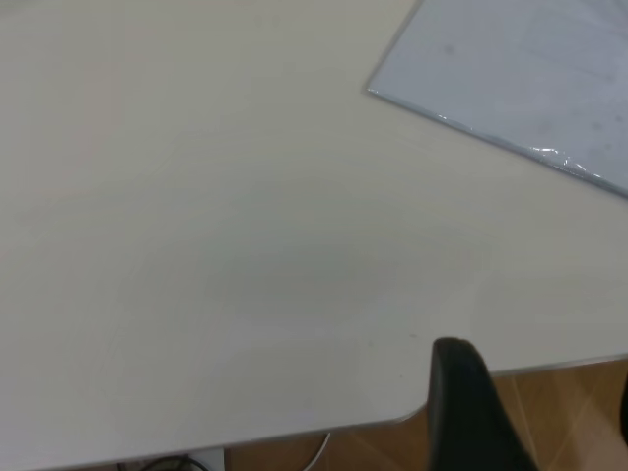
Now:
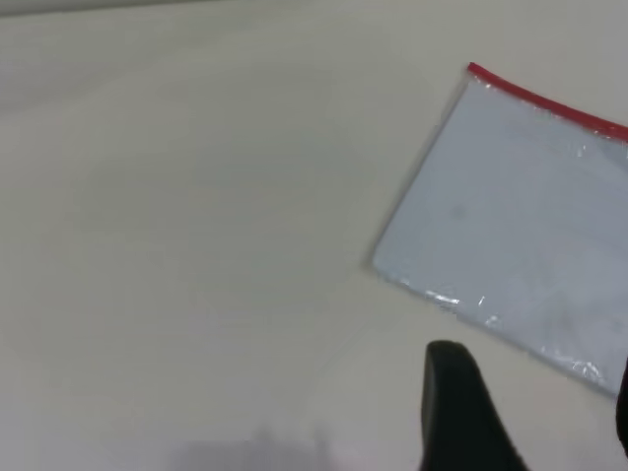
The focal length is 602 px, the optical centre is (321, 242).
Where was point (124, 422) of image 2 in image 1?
[151, 209]
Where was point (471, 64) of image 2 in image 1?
out of view
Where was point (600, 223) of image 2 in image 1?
[576, 51]
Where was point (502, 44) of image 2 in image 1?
out of view
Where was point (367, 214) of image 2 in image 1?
[364, 51]
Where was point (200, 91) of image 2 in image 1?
out of view
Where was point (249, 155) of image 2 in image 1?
[259, 9]
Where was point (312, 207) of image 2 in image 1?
[314, 47]
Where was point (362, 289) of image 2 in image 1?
[360, 108]
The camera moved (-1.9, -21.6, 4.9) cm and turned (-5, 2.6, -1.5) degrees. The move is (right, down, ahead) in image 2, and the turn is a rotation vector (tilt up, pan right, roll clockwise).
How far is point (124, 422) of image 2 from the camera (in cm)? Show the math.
In image 1: (151, 209)
Lens distortion: small
With the camera's turn undone = (151, 209) rotated by (5, -2.6, 1.5) degrees = (121, 150)
Parallax in y = 150 − 422 = -272 px
Pixels from centre = 150 − 242 = -92 px
Depth = (focal length × move down − pixels from centre × move ahead) / parallax = (602 × (-21.6) − (-92) × 4.9) / (-272) = (-13003.2 − (-450.8)) / (-272) = -12552.4 / (-272) = 46.1 cm
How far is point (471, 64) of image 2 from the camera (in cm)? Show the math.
In image 1: out of view, so can't triangulate
Estimated depth ≈ 59.5 cm
